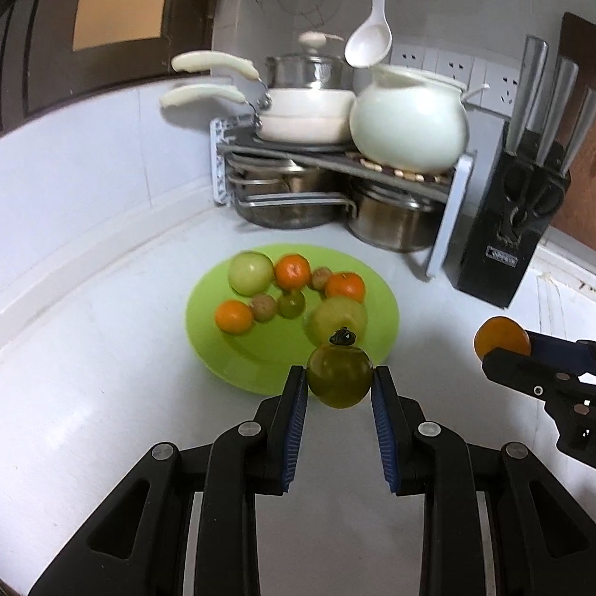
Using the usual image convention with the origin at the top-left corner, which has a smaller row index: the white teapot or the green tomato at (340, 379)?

the white teapot

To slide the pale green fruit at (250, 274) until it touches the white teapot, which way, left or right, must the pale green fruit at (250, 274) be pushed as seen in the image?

right

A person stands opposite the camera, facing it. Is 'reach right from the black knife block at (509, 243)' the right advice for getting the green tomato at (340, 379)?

yes

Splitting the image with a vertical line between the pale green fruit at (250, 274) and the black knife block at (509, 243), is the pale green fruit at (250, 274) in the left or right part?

left

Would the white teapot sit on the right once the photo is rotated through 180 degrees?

no

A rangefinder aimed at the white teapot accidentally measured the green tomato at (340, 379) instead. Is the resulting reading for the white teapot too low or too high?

too low

